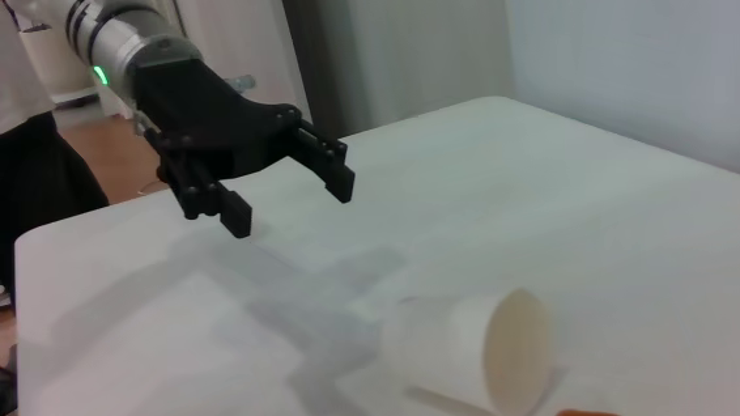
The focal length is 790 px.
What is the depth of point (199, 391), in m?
0.538
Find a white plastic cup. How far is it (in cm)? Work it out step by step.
Pixel: (477, 351)
Edges: (394, 308), (551, 370)
Span in the image = √((551 - 394)² + (370 - 308)²) = 169 px
Actual span ≈ 10.6 cm
Depth = focal length · actual span / span in the image = 790 · 10.6 / 169 = 49.6 cm
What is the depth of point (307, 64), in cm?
204.3
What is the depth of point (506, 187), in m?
0.794
